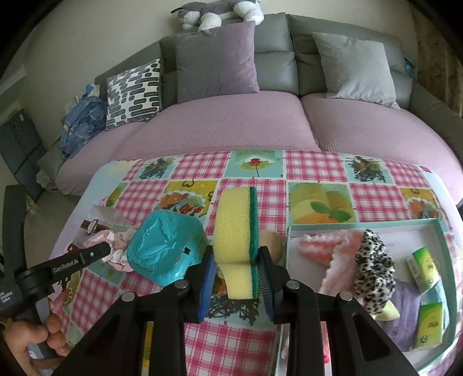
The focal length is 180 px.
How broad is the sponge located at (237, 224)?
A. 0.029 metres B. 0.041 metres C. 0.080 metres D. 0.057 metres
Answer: A
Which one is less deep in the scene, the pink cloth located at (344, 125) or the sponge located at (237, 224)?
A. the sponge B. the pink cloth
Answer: A
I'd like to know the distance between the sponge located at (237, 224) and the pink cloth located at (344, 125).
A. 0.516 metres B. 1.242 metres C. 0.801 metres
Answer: A
